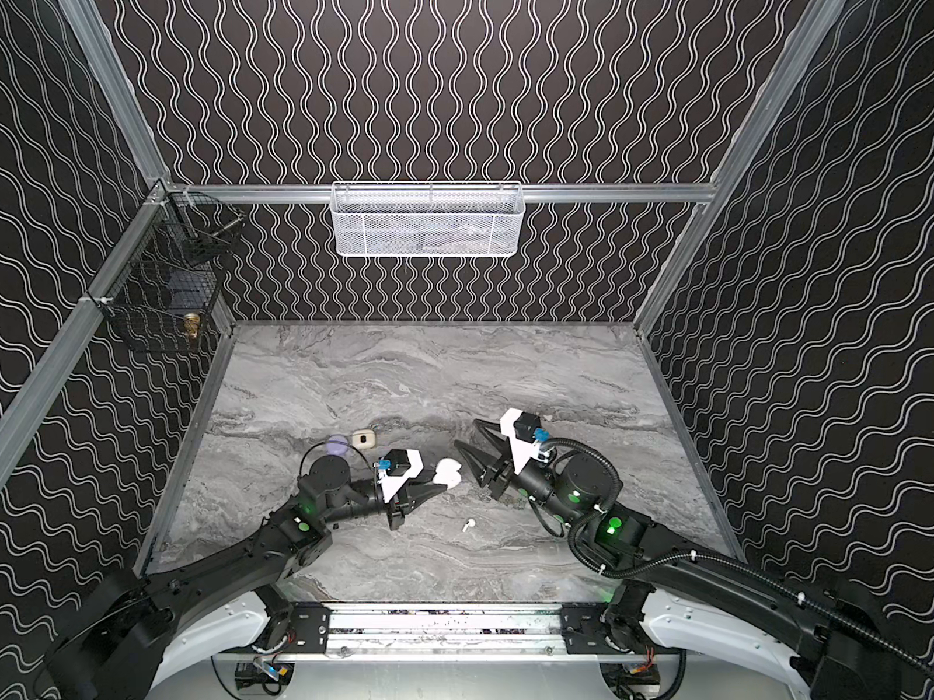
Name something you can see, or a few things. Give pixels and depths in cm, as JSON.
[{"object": "black wire basket", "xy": [163, 298], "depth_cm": 95.5}, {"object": "white wire mesh basket", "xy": [368, 218], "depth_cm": 103.9}, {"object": "aluminium base rail", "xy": [513, 634], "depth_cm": 76.4}]
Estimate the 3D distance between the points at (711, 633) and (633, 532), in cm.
16.0
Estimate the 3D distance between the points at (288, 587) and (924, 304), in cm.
103.7
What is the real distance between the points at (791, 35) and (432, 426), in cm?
96.7
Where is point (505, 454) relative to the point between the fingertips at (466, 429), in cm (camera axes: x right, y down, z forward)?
4.9, 2.7, -6.6
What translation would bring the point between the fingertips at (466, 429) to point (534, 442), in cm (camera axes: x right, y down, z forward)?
7.8, 0.2, -10.9
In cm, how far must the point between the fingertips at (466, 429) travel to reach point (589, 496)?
21.6
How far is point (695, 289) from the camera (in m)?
1.042
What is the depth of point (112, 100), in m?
0.793
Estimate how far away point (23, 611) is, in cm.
60.3
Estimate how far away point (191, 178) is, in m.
0.948
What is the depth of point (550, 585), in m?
0.808
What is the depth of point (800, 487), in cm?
74.1
